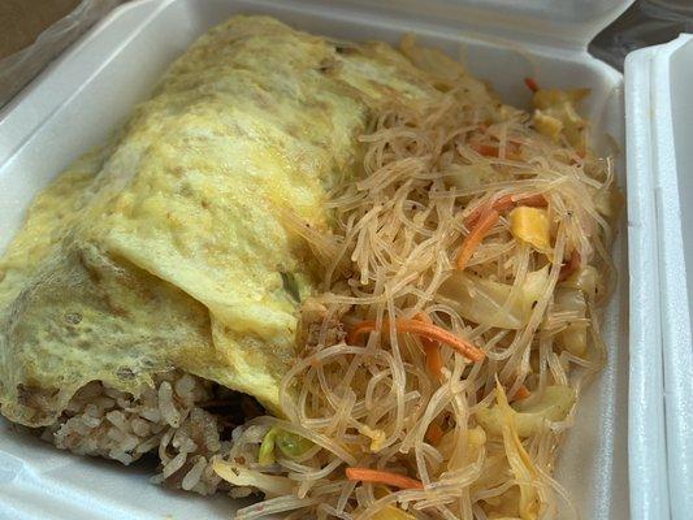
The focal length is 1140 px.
Estimate how far from the lens the shredded carrot at <421, 332> is. Answer in cm. Round it. Just the number. -> 35
